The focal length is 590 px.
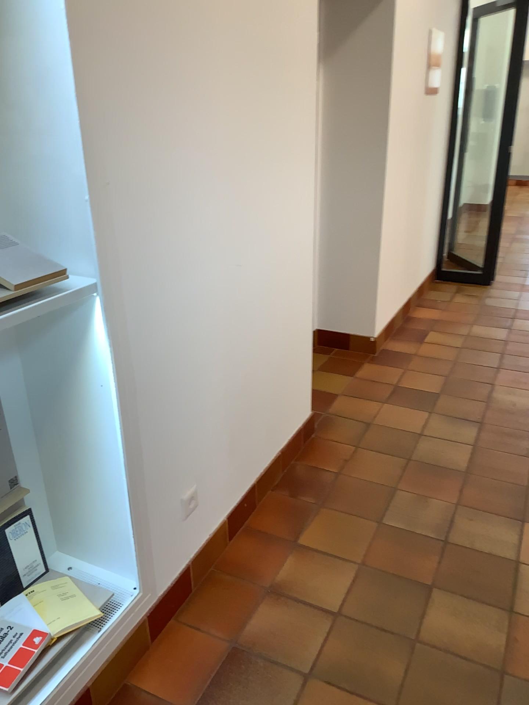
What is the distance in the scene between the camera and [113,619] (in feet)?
5.37

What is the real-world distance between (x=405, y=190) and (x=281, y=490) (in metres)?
2.44

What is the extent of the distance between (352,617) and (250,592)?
35cm

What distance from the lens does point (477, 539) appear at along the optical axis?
2.22 meters

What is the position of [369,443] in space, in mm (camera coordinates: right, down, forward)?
(515, 481, 2855)

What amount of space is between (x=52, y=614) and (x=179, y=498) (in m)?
0.48

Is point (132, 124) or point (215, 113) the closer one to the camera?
point (132, 124)

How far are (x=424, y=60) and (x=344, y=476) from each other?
9.23ft

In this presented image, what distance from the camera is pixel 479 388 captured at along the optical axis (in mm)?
3377

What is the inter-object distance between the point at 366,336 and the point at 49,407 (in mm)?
2616

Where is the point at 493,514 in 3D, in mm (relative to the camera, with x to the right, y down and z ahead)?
(920, 682, 2346)

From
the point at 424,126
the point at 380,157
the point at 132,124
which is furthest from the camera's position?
the point at 424,126

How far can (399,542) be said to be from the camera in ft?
7.25

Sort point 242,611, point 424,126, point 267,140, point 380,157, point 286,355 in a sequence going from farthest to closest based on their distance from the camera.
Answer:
point 424,126, point 380,157, point 286,355, point 267,140, point 242,611

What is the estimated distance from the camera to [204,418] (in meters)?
1.95

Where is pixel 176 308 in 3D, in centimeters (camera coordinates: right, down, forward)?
(-25, -10, 169)

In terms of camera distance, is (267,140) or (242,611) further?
(267,140)

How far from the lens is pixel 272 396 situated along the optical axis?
246cm

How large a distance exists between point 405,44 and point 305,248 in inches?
84.7

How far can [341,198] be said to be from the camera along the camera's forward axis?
3.63m

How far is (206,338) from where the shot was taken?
187 centimetres

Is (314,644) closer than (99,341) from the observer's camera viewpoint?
No

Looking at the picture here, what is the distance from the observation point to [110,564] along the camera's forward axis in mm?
1831
